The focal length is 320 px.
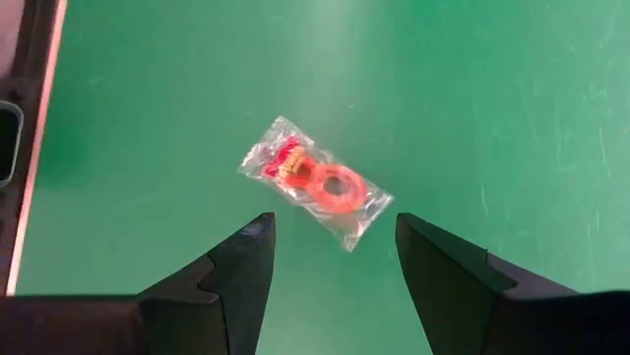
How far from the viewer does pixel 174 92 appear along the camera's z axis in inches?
6.86

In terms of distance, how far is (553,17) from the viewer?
0.550 ft

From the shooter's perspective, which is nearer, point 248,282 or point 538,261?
point 248,282

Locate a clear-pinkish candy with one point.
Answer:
(315, 182)

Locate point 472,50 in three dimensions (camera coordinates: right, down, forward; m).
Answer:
(0.083, -0.066, 0.168)

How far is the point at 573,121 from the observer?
0.162 metres

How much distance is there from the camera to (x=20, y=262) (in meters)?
0.171

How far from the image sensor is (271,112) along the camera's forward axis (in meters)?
0.170

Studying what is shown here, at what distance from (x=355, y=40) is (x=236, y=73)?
2.61 inches

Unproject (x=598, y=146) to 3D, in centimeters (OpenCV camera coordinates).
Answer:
(14.4, -1.5, 16.1)

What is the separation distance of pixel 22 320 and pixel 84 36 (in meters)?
0.202

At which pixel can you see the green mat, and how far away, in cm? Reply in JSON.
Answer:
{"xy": [472, 89], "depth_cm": 16.6}

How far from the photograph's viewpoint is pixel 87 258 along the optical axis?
16.9cm

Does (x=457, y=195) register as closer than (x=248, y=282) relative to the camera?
No

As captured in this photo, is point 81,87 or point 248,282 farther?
point 81,87

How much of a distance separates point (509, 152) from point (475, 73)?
4.4 centimetres

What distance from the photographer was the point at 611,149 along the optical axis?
0.526 ft

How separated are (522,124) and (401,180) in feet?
0.226

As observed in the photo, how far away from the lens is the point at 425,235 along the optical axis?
0.287 feet
